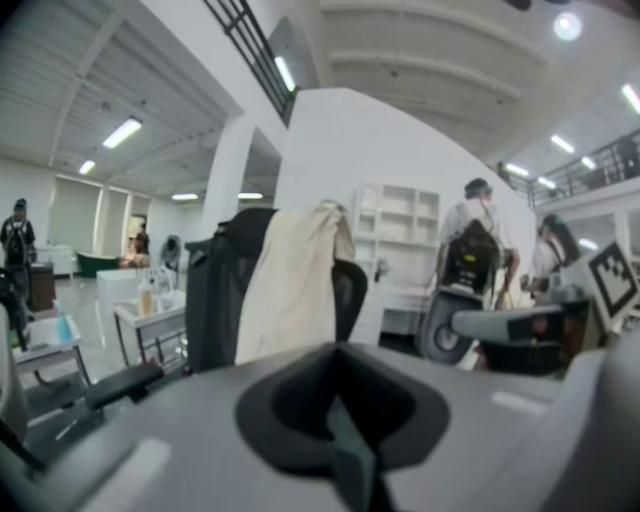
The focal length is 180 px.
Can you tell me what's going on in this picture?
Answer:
A wide-angle view from a gripper shows a bright, white, high-ceilinged room with chairs, small tables, shelving and several people, some of them wearing backpacks.
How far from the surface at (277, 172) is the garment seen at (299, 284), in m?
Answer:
As the crow flies, the garment seen at (299, 284) to the surface at (277, 172) is 3.70 m.
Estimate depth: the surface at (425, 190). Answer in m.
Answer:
The depth of the surface at (425, 190) is 1.80 m.
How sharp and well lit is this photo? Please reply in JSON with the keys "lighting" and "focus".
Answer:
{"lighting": "bright, with lit ceiling lamps", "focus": "soft and somewhat blurry"}
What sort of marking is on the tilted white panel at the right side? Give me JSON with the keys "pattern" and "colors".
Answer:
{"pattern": "a square, blocky marker like a fiducial tag", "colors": ["black", "white"]}
